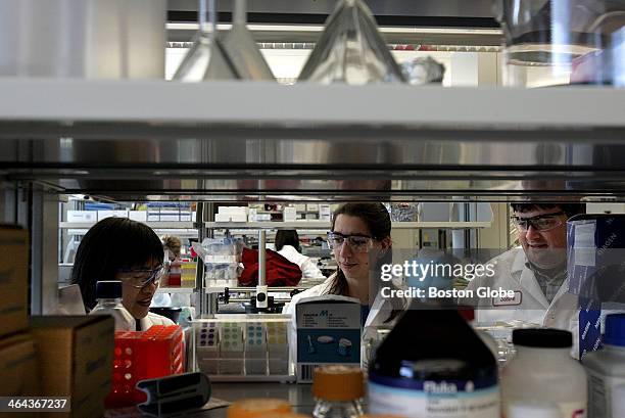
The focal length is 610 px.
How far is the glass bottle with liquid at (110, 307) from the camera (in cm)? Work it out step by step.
Edge pixels: (115, 280), (115, 330)
Physical size ≈ 8.2 cm
Size in the image = 330 − 280 = 50 px
Depth = focal length × physical size ÷ size in the image = 610 × 8.2 ÷ 50 = 100.0 cm
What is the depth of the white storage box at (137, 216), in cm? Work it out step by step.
Edge pixels: (128, 216), (147, 216)
Physical size ≈ 10.3 cm
Size in the image = 147 − 128 = 19 px
Depth = focal length × physical size ÷ size in the image = 610 × 10.3 ÷ 19 = 330.7 cm
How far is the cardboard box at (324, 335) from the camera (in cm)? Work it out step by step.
Edge pixels: (329, 297), (329, 363)
Physical size ≈ 10.0 cm
Size in the image = 363 − 297 = 66 px
Depth = focal length × physical size ÷ size in the image = 610 × 10.0 ÷ 66 = 92.4 cm
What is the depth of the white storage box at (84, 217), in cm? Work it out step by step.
Edge pixels: (66, 216), (97, 216)
Physical size ≈ 16.6 cm
Size in the image = 97 − 66 = 31 px
Depth = focal length × physical size ÷ size in the image = 610 × 16.6 ÷ 31 = 326.6 cm
